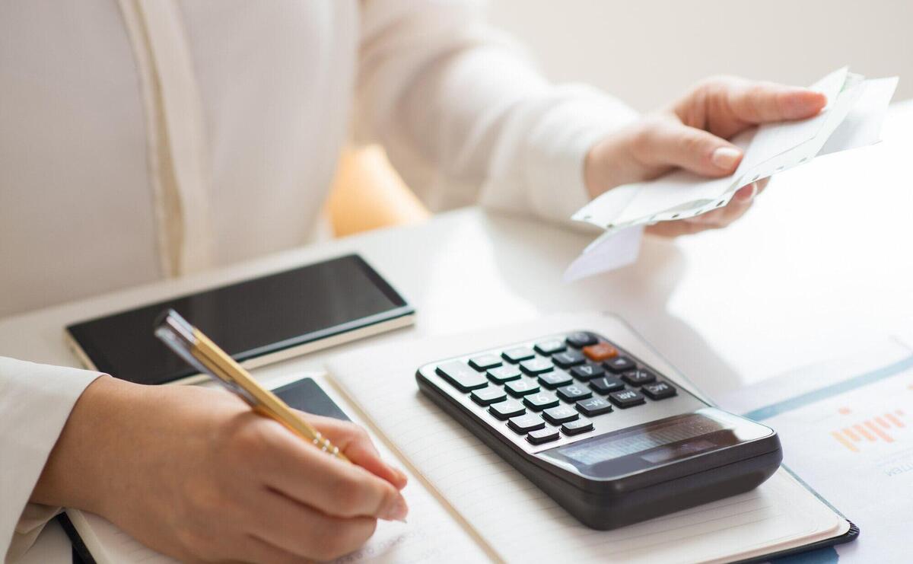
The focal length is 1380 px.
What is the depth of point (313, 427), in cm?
48.3
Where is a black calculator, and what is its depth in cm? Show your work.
Position in the image: (602, 427)
Opposite edges: (418, 370), (768, 476)
Apparent size = √((768 - 418)² + (476 - 370)²) = 366 px
Real size ≈ 13.6 cm
Depth = focal length × real size / apparent size = 1380 × 13.6 / 366 = 51.3 cm
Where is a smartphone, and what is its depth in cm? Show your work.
Position in the image: (249, 320)
Opposite edges: (77, 353), (400, 296)
Apparent size = √((400 - 77)² + (353 - 296)²) = 328 px
Real size ≈ 15.0 cm
Depth = focal length × real size / apparent size = 1380 × 15.0 / 328 = 63.1 cm
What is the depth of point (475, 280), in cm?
68.3
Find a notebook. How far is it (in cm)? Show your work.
Position in the image: (499, 495)
Opposite edges: (72, 511), (855, 533)
Apparent size = √((855 - 72)² + (533 - 511)²) = 783 px
Real size ≈ 28.1 cm
Depth = focal length × real size / apparent size = 1380 × 28.1 / 783 = 49.5 cm
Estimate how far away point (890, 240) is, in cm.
70.0
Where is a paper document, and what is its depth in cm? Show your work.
Position in the image: (757, 160)
Opposite edges: (565, 275), (894, 90)
Apparent size = √((894 - 565)² + (275 - 90)²) = 377 px
Real size ≈ 16.4 cm
Depth = focal length × real size / apparent size = 1380 × 16.4 / 377 = 60.0 cm
